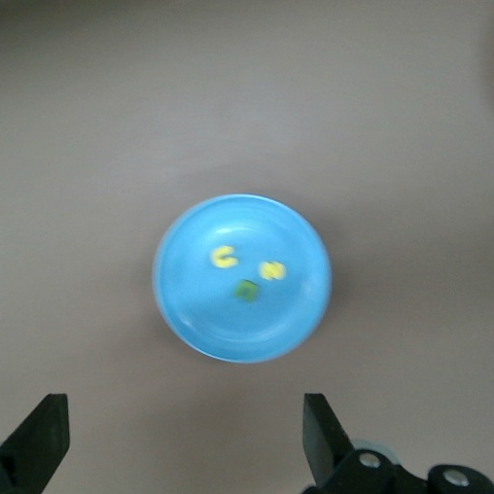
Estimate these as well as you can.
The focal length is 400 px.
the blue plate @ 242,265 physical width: 201 millimetres
